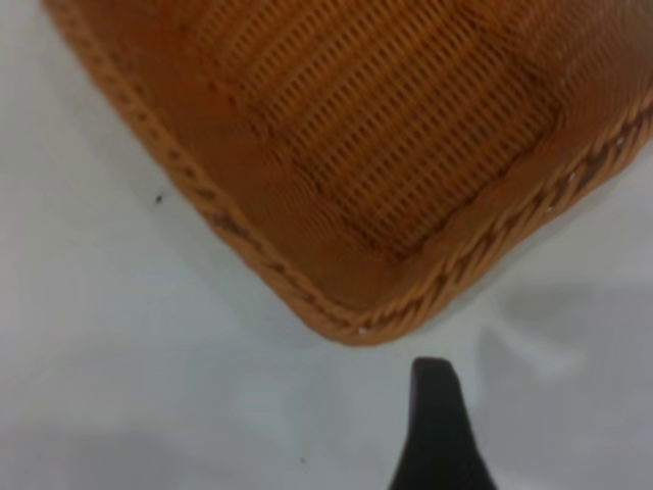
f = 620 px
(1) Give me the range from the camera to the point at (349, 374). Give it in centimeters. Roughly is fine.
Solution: 34 centimeters from the camera.
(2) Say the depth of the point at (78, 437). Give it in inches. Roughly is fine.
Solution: I'd say 14 inches.
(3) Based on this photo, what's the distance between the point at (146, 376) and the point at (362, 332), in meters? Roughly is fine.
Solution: I'd say 0.17 meters.
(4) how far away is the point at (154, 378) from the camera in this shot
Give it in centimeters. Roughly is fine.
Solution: About 36 centimeters.
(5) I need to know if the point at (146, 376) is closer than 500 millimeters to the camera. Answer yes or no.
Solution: yes
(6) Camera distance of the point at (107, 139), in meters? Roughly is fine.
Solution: It's about 0.39 meters away.
